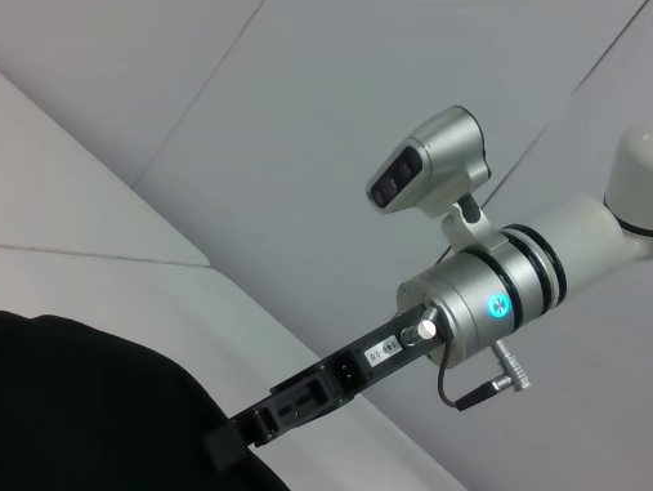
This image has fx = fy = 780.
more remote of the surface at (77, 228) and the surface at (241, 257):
surface at (241, 257)
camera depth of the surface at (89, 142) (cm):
103
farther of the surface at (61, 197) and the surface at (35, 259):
surface at (61, 197)
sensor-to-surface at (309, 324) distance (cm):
95
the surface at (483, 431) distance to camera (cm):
89
